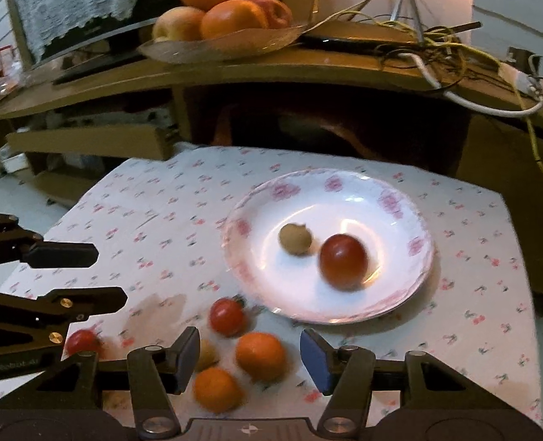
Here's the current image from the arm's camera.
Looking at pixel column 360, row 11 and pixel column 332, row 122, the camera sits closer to pixel column 332, row 122.
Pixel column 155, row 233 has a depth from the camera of 33 centimeters.
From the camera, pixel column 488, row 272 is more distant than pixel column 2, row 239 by 10 centimeters.
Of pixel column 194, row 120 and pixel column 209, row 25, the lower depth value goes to pixel column 209, row 25.
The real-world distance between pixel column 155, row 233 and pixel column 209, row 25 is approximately 27 centimeters.
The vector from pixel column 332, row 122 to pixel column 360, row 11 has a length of 39 centimeters.
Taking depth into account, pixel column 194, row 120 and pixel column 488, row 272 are 45 centimeters apart.
